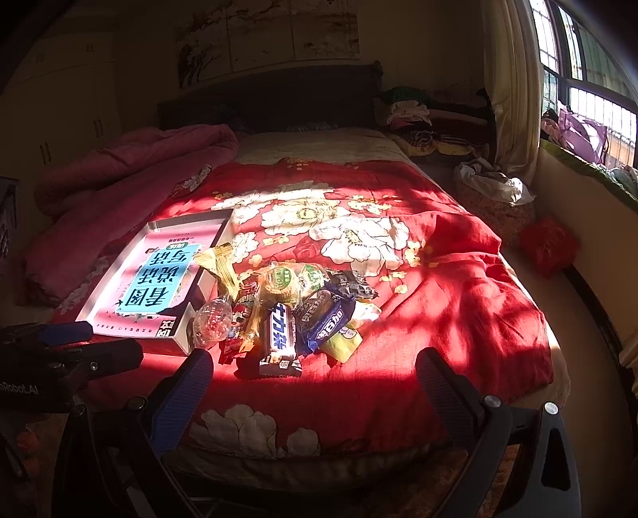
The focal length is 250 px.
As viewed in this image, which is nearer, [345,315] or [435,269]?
[345,315]

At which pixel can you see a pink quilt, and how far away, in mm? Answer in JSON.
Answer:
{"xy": [132, 167], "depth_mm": 649}

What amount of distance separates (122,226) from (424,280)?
668mm

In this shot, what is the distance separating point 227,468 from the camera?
0.186 m

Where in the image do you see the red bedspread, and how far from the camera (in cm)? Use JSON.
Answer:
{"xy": [458, 287], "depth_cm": 26.9}

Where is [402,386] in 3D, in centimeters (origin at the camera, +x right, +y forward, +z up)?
(7.9, 19.7, -9.7)

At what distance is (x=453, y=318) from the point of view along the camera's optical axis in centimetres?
23.7

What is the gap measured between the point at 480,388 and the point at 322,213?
0.375 m

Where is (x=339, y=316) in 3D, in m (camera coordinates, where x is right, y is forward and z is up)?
(0.022, 0.225, -0.035)

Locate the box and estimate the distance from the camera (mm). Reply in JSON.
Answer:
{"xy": [187, 319], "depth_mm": 248}

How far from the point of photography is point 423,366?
0.104 metres

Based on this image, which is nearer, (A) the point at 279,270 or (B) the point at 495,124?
(A) the point at 279,270

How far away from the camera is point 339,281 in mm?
273

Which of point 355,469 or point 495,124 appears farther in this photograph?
point 495,124

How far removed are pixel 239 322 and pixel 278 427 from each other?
12.0 cm

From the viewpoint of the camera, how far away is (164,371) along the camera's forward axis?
8.73 inches

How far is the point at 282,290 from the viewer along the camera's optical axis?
0.800ft

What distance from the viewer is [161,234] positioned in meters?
0.446

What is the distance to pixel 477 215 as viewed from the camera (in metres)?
1.148

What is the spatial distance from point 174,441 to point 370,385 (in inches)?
6.83
